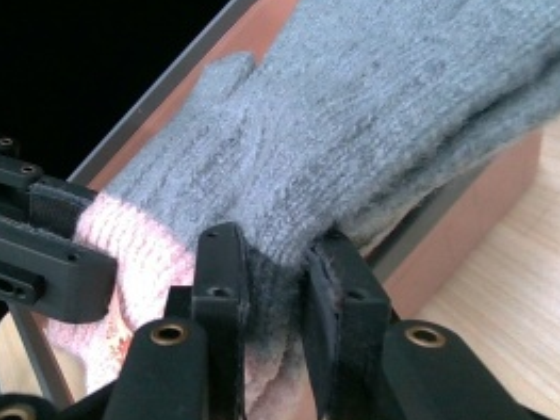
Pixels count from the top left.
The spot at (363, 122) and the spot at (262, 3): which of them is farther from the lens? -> the spot at (262, 3)
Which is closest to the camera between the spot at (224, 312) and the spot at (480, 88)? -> the spot at (224, 312)
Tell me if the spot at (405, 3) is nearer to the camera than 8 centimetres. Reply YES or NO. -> NO
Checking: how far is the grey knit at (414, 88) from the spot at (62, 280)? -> about 10.0 centimetres
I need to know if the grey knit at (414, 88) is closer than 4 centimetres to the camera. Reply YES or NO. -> NO
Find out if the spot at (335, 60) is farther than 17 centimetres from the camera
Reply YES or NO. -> NO
